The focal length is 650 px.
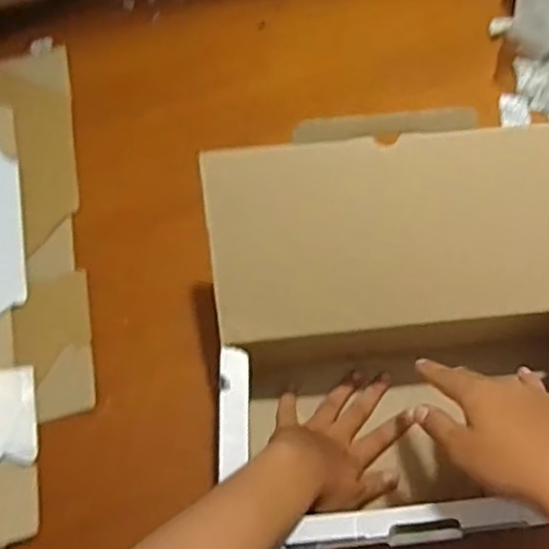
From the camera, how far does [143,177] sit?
0.712 metres

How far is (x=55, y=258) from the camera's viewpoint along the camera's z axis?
27.02 inches

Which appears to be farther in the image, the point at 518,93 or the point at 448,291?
the point at 518,93

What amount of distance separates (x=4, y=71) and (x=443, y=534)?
65.8 centimetres

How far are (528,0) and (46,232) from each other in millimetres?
535

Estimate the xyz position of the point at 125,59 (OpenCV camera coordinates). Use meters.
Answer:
(-0.161, -0.243, 0.764)

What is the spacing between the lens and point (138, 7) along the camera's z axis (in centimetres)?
78.4

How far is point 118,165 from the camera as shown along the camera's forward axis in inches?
28.41

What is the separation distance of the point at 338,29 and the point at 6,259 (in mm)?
426

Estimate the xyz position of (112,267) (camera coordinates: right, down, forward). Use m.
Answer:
(-0.151, -0.009, 0.678)

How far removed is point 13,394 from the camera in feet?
2.084

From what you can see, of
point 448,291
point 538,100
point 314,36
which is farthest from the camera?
point 314,36

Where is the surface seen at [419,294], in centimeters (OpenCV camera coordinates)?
(11.5, 1.6, 50.3)

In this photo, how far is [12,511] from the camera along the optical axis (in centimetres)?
59.7

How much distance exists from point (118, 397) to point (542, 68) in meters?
0.540

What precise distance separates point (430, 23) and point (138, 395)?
508 millimetres

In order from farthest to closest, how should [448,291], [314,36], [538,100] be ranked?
[314,36] > [538,100] > [448,291]

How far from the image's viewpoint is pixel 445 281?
49.8 cm

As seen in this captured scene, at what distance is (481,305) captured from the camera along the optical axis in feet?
1.622

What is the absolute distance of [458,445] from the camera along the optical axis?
1.312 ft

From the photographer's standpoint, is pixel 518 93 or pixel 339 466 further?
pixel 518 93

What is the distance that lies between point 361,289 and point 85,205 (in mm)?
333
